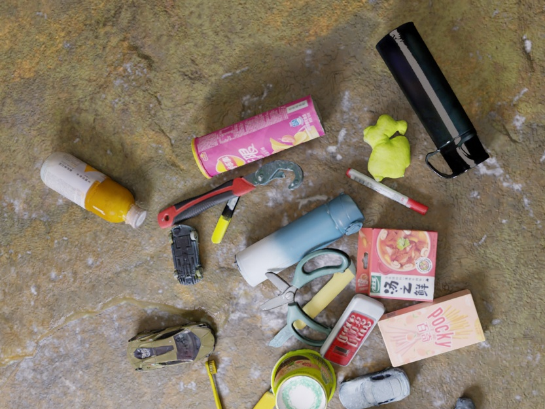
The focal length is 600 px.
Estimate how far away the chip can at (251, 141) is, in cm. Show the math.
Edge pixels: (195, 160), (318, 114)
Physical size across the line of sight ≈ 21.4 cm
Size in pixels = sqrt((318 - 195)^2 + (160 - 114)^2) = 131 px
Depth = focal length * physical size / size in pixels = 600 * 21.4 / 131 = 98.0 cm
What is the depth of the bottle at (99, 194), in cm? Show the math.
Edge pixels: (43, 161), (144, 220)
Physical size across the line of sight ≈ 20.0 cm
Size in pixels = sqrt((144 - 43)^2 + (220 - 161)^2) = 117 px
Depth = focal length * physical size / size in pixels = 600 * 20.0 / 117 = 102.6 cm
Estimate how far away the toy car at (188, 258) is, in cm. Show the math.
Edge pixels: (183, 224), (189, 285)
Physical size across the line of sight ≈ 10.5 cm
Size in pixels = sqrt((189 - 183)^2 + (285 - 224)^2) = 61 px
Depth = focal length * physical size / size in pixels = 600 * 10.5 / 61 = 103.3 cm
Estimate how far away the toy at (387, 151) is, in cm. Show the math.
Edge pixels: (381, 115), (380, 181)
Physical size across the line of sight ≈ 10.8 cm
Size in pixels = sqrt((381 - 380)^2 + (181 - 115)^2) = 66 px
Depth = focal length * physical size / size in pixels = 600 * 10.8 / 66 = 98.2 cm
